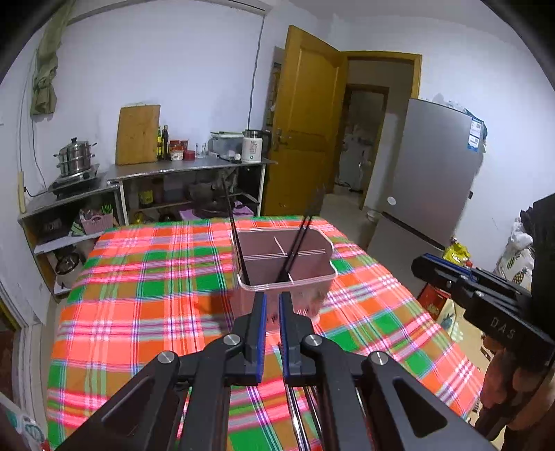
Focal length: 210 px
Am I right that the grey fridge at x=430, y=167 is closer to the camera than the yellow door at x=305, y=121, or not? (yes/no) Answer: yes
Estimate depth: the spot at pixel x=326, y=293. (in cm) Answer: approx. 32.3 centimetres
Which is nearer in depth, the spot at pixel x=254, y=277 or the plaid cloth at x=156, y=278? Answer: the spot at pixel x=254, y=277
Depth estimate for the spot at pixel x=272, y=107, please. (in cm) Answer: approx. 148.8 centimetres
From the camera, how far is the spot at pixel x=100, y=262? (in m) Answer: approx. 0.375 metres
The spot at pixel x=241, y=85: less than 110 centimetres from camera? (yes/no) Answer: no
